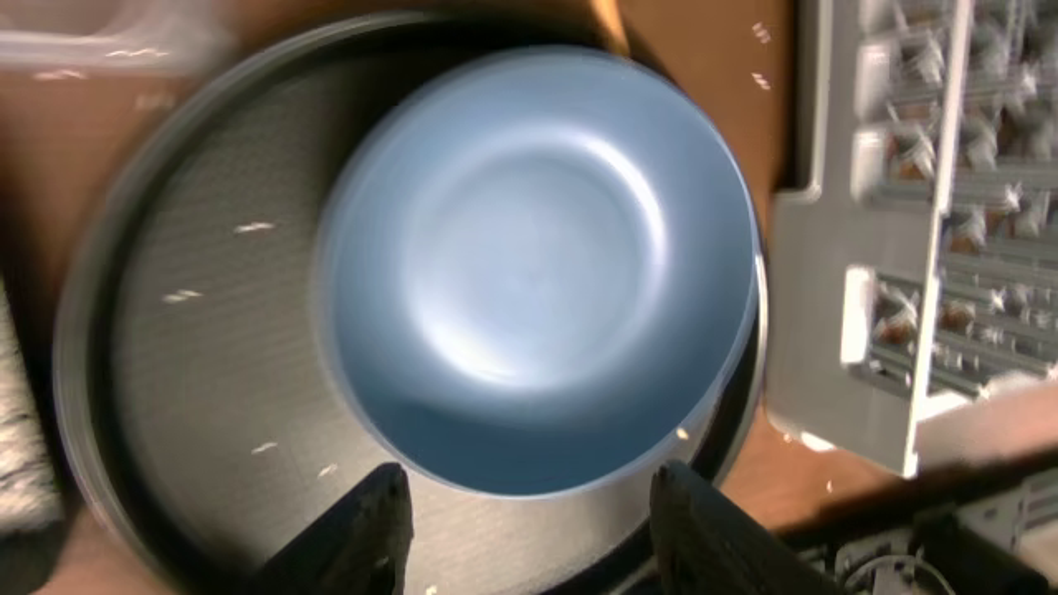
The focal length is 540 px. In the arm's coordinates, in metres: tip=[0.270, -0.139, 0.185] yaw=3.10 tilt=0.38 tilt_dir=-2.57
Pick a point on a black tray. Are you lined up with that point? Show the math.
Black tray: pixel (215, 437)
Where the gripper would land: (417, 280)
Gap right in the picture ≈ -0.100 m
Gap up in the picture ≈ -0.073 m
Picture right, in the arm's axes = (cos(yaw), sin(yaw)) = (cos(3.10), sin(3.10)) = (-0.999, 0.042)
Picture up, in the arm's axes = (-sin(yaw), cos(yaw)) = (-0.042, -0.999)
Move = gap right × picture right + gap up × picture up = -0.100 × (-0.999, 0.042) + (-0.073) × (-0.042, -0.999) = (0.103, 0.069) m
Goal = tip + move = (0.270, -0.139) + (0.103, 0.069) = (0.373, -0.070) m
Length of the move = √(0.103² + 0.069²) = 0.124 m
Lined up (within 0.02 m)? 0.124 ≥ 0.02, so no
